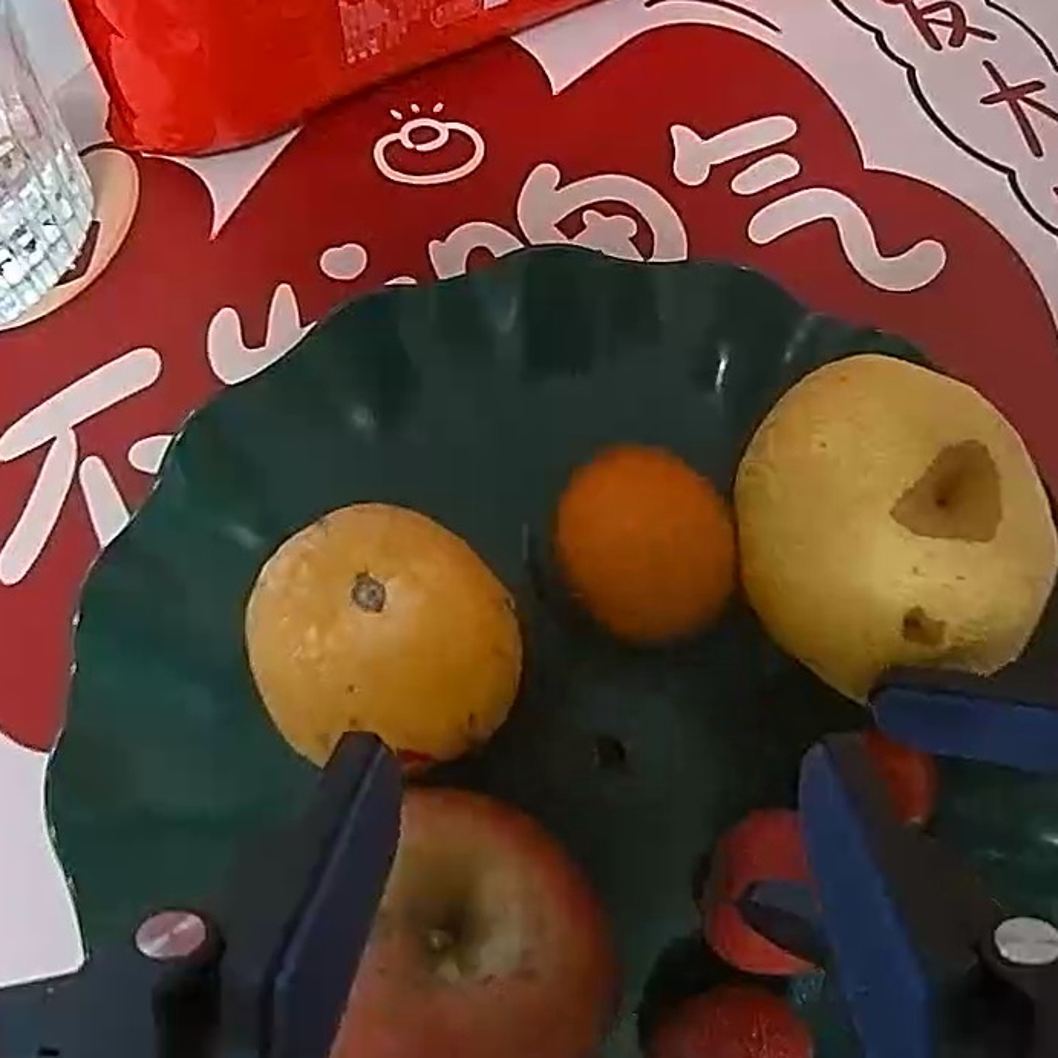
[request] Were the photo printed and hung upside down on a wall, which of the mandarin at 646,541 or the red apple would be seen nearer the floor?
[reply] The mandarin
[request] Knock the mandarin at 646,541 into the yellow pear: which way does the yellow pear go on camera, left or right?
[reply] Right
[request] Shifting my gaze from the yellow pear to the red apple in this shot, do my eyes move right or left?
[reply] Left
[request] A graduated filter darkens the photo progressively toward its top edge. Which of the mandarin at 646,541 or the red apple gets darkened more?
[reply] The mandarin
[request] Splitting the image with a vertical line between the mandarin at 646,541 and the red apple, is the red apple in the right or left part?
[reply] Left
